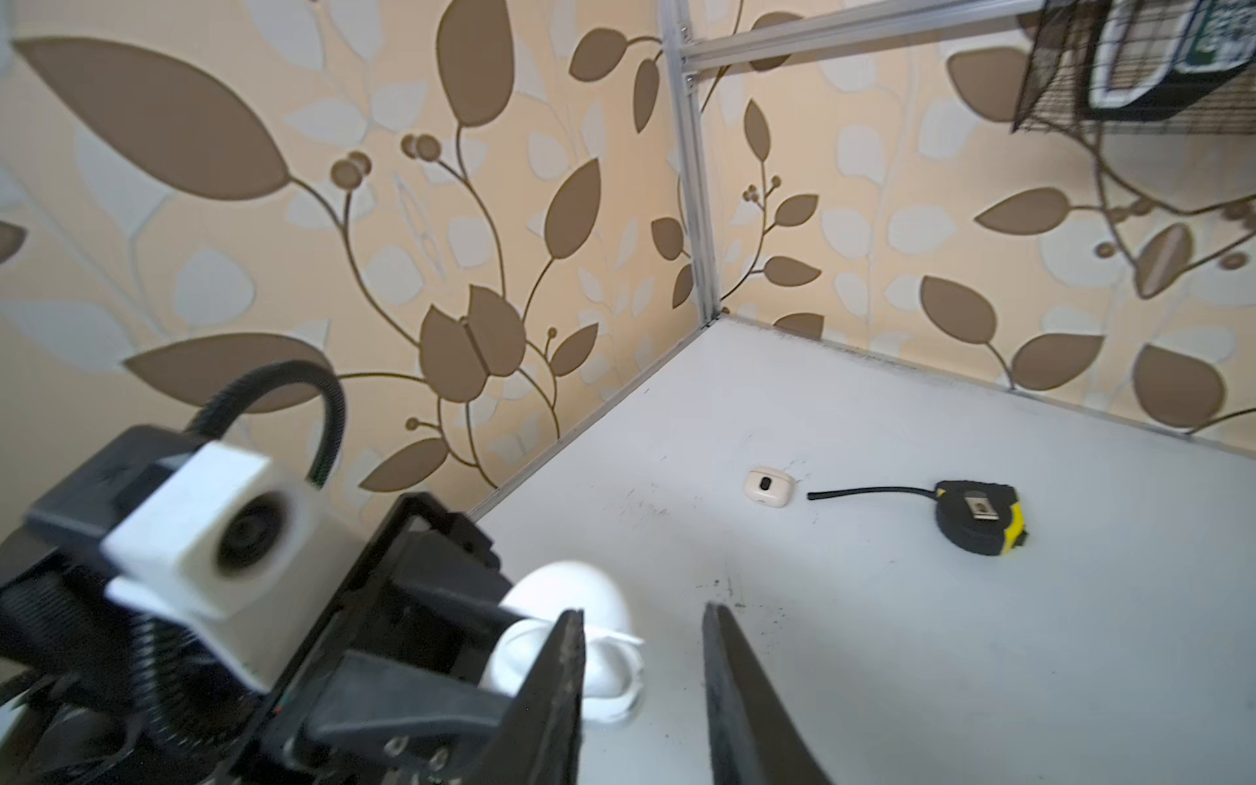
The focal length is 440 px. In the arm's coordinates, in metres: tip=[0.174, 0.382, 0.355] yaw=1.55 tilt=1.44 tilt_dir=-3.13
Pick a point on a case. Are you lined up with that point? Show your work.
Case: at (612, 672)
Going straight down, the gripper lands: below the picture
Error right in the picture: about -0.018 m
Error up in the picture: about 0.014 m
Picture right, in the arm's axes = (cos(yaw), sin(yaw)) = (cos(1.55), sin(1.55)) = (0.021, 1.000)
Picture up, in the arm's axes = (-sin(yaw), cos(yaw)) = (-1.000, 0.021)
Move = error right * picture right + error up * picture up = -0.018 * (0.021, 1.000) + 0.014 * (-1.000, 0.021) = (-0.014, -0.018) m
Goal = tip + move = (0.174, 0.382) + (-0.014, -0.018) = (0.160, 0.364) m
Length of the move = sqrt((-0.014)^2 + (-0.018)^2) = 0.023 m
Lined up (within 0.02 m)? 0.023 >= 0.02, so no
